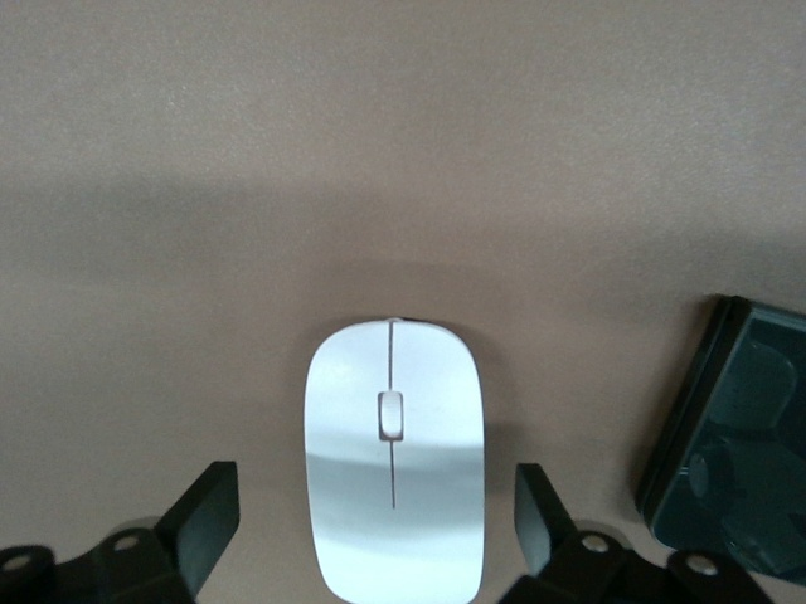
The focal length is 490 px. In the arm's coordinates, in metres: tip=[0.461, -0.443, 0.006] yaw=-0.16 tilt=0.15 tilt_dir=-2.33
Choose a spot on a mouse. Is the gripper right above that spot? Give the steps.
Mouse: at (393, 472)
Going straight down, the gripper lands at: (376, 491)
Gap right in the image ≈ 0.007 m
Gap up in the image ≈ 0.013 m
Image right, in the arm's axes = (cos(yaw), sin(yaw)) = (cos(-0.16), sin(-0.16)) = (0.987, -0.159)
Image up, in the arm's axes = (-sin(yaw), cos(yaw)) = (0.159, 0.987)
Move = gap right × image right + gap up × image up = 0.007 × (0.987, -0.159) + 0.013 × (0.159, 0.987) = (0.009, 0.012) m
New position = tip + move = (0.461, -0.443) + (0.009, 0.012) = (0.470, -0.431) m
Distance to move = √(0.009² + 0.012²) = 0.015 m
Lined up (within 0.02 m)? 0.015 < 0.02, so yes
